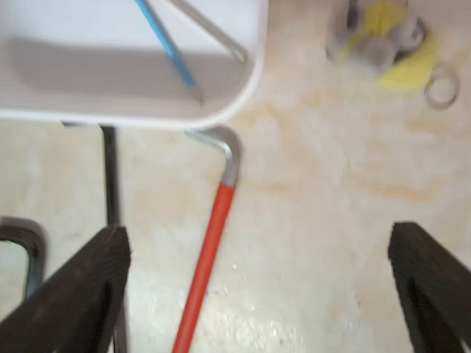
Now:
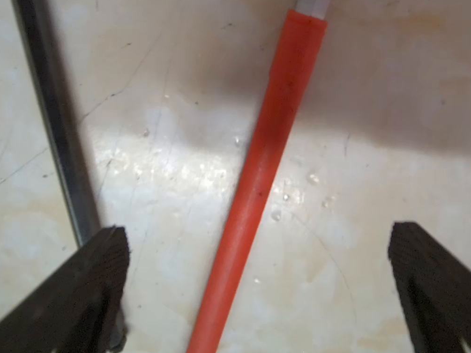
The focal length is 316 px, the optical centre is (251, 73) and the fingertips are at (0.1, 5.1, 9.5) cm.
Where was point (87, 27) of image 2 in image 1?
[133, 188]
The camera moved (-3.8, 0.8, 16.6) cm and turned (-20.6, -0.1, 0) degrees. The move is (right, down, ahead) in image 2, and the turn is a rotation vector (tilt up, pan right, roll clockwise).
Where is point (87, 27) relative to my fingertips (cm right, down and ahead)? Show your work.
Match in image 1: (133, 188)
Lens distortion: small
Corrected for the turn = (133, 188) rotated by (20.6, 0.1, 0) degrees = (141, 70)
Disparity in x = 141 - 87 = 54 px
Pixels from centre = 141 - 251 = -110 px
Depth = (focal length * move right - pixels from centre * move ahead) / disparity = (316 * (-3.8) - (-110) * 16.6) / 54 = (-1200.8 - (-1826)) / 54 = 625.2 / 54 = 11.6 cm
Right of the camera = (x - centre x) * depth / focal length = (87 - 251) * 11.6 / 316 = -6.0 cm
Down from the camera = (y - centre y) * depth / focal length = (27 - 73) * 11.6 / 316 = -1.7 cm
From the fingertips = (right, down, depth) - fingertips = (-6.0, -1.7, 11.6) - (0.1, 5.1, 9.5) = (-6.1, -6.8, 2.1) cm
Between the fingers? no
